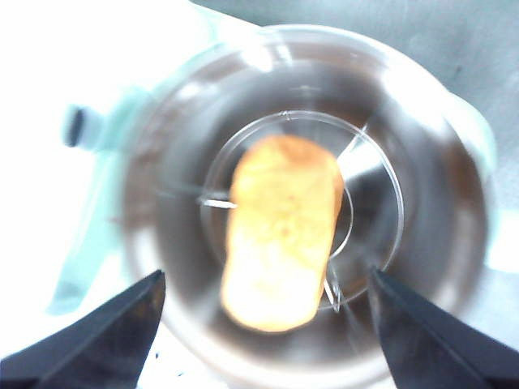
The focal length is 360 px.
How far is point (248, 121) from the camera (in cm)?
21.6
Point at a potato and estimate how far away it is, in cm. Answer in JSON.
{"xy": [287, 185], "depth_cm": 16.2}
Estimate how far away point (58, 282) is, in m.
0.21
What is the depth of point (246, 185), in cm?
16.7
